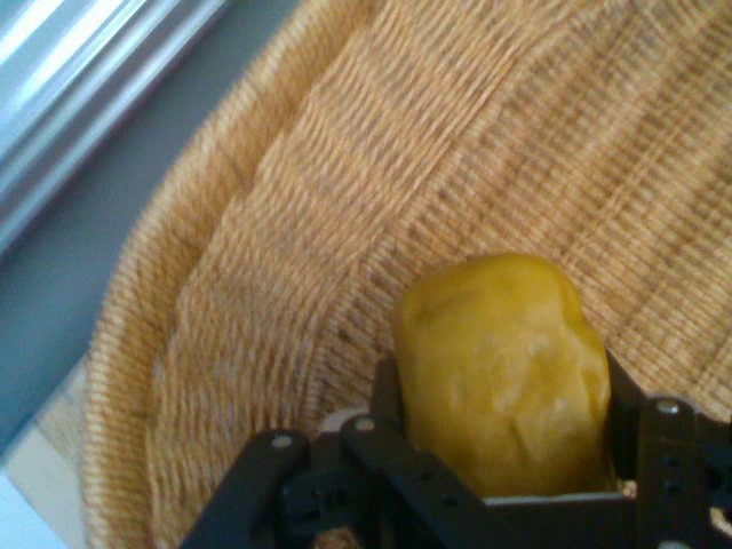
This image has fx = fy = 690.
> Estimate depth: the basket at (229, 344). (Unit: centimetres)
23.2 centimetres
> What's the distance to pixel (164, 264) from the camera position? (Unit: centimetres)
20.7 centimetres
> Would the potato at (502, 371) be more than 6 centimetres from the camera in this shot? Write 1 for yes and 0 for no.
1
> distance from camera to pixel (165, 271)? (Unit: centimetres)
20.8 centimetres
